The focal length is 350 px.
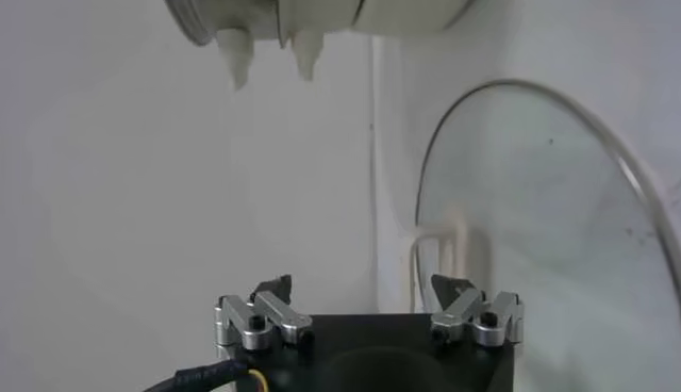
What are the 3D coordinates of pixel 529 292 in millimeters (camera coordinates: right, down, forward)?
(122, 58, 225)

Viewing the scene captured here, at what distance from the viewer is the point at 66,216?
567mm

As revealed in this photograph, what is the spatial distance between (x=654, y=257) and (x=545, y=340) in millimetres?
93

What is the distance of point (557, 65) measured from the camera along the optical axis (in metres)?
0.19

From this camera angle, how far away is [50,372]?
2.018ft

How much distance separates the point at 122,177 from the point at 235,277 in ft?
0.82

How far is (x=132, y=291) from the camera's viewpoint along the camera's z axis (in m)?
0.61

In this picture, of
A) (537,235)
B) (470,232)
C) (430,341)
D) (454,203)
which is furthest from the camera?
(454,203)

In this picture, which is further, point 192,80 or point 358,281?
point 358,281

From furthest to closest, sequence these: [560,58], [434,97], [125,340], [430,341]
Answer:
1. [125,340]
2. [434,97]
3. [560,58]
4. [430,341]

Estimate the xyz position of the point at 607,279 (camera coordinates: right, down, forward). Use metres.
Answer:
(0.130, 0.038, 0.169)

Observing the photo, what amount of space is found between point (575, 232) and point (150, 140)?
0.58 meters

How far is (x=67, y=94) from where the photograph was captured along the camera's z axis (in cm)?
53.0

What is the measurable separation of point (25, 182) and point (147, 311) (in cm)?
28.1

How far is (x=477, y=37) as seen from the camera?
0.855 ft

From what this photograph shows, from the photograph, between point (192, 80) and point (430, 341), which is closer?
point (430, 341)

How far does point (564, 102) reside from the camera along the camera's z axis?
185mm

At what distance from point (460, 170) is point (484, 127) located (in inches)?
2.04

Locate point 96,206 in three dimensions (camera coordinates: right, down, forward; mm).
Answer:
(-400, 7, 570)

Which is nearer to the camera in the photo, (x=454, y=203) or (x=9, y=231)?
(x=454, y=203)

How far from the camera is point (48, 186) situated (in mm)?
554

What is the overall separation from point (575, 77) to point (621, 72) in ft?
0.08

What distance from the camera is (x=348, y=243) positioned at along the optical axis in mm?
648
